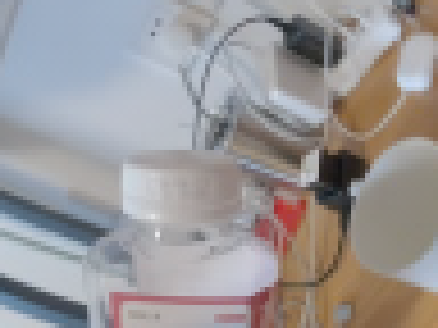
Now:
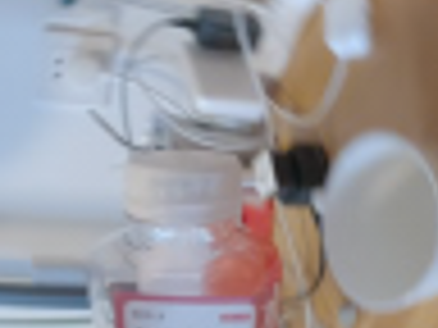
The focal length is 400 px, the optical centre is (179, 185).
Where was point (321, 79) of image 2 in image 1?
[381, 106]
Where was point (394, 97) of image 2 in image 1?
out of view
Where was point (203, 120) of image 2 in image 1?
[271, 111]
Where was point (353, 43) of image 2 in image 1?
[416, 81]
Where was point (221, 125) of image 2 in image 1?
[284, 120]
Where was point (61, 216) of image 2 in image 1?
[112, 159]
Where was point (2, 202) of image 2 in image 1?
[63, 128]
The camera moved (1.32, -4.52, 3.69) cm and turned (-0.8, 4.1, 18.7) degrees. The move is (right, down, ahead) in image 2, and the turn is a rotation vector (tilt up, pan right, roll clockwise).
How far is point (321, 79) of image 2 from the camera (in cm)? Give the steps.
Match in image 1: (381, 106)
Lens distortion: too large to triangulate
Depth by eye ≈ 32.7 cm
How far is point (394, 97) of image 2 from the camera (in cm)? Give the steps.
Match in image 1: out of view, so can't triangulate
Depth by eye ≈ 24.8 cm
